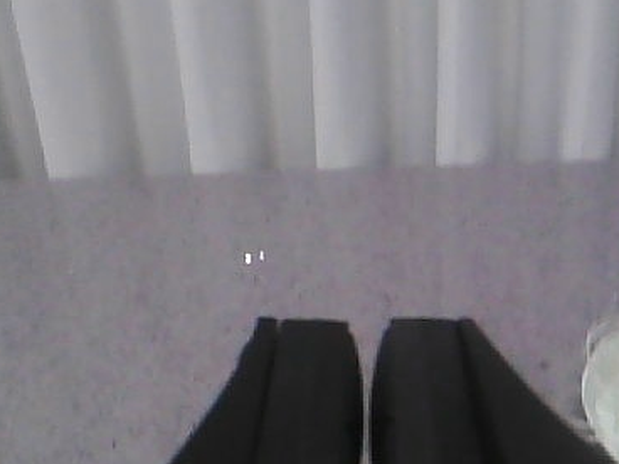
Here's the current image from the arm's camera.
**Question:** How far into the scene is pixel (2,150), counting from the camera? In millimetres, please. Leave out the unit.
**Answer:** 913

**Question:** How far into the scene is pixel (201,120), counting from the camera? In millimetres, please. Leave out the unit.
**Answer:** 850

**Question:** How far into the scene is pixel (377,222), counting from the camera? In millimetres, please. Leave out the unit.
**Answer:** 751

